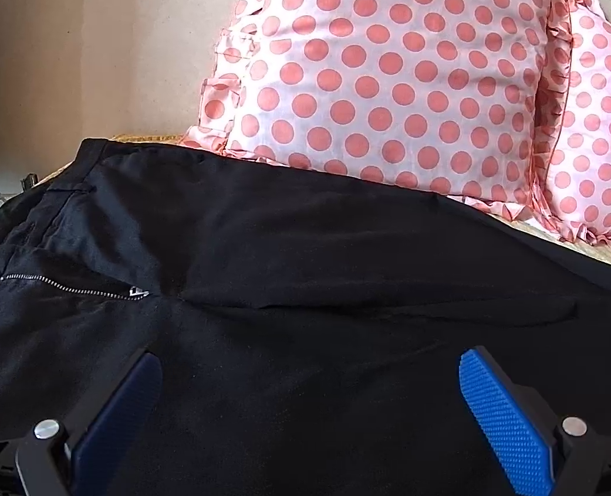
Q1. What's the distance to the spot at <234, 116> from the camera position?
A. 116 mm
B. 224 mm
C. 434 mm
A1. C

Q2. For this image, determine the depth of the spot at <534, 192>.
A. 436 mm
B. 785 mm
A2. A

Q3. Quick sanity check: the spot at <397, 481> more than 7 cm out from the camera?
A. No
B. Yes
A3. B

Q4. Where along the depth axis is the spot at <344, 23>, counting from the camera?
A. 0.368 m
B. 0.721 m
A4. A

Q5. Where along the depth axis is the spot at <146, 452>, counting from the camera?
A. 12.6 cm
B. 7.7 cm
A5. A

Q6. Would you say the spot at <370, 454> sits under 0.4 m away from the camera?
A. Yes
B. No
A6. A

